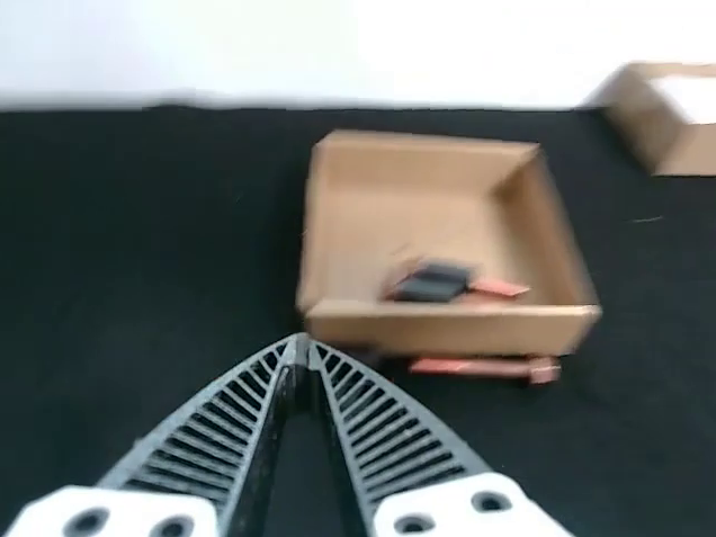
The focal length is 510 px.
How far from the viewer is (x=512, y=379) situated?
281 millimetres

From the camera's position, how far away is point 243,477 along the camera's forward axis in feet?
0.280

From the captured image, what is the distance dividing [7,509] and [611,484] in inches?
11.06

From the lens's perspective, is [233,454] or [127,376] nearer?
[233,454]

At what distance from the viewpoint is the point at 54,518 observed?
7.1 centimetres

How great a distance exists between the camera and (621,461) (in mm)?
244

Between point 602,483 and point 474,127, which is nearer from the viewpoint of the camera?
point 602,483

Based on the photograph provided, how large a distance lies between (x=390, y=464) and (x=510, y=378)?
0.215 meters

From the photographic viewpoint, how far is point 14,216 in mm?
415

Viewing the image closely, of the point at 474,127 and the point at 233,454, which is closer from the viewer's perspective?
the point at 233,454

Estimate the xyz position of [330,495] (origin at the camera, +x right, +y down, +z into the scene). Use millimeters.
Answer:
(-13, 105, 237)

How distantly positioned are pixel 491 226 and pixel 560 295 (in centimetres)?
9.3

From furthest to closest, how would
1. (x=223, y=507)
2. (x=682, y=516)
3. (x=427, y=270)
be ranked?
(x=427, y=270) > (x=682, y=516) > (x=223, y=507)

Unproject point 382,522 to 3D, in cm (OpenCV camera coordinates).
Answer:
(0.3, 3.6, 7.3)

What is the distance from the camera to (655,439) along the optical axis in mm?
251

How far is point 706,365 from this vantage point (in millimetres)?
283

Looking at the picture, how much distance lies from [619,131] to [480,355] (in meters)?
0.317

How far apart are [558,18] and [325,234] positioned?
308 mm

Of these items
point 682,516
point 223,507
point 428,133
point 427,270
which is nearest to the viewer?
point 223,507

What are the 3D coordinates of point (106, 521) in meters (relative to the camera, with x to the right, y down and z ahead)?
(-0.035, 0.035, 0.071)

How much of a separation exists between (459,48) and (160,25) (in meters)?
0.260

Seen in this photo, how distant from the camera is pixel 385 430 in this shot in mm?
90

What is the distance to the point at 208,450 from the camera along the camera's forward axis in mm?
91
